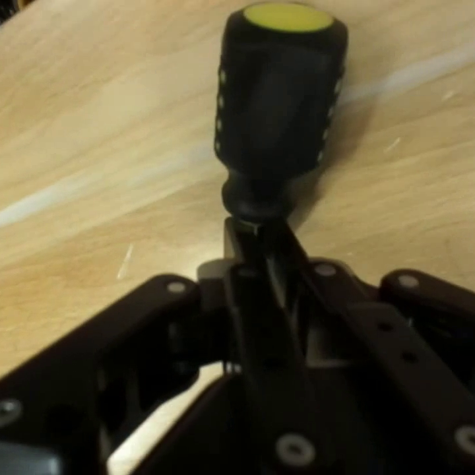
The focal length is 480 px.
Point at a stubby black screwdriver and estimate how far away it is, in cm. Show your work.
Location: (284, 99)
Edge pixels: (217, 92), (334, 106)
Size in the image = √((334 − 217)² + (106 − 92)²) = 118 px
Real size ≈ 3.2 cm
Depth = focal length × real size / size in the image = 480 × 3.2 / 118 = 13.0 cm
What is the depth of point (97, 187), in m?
0.18
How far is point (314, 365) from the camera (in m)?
0.10
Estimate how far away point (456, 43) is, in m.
0.14
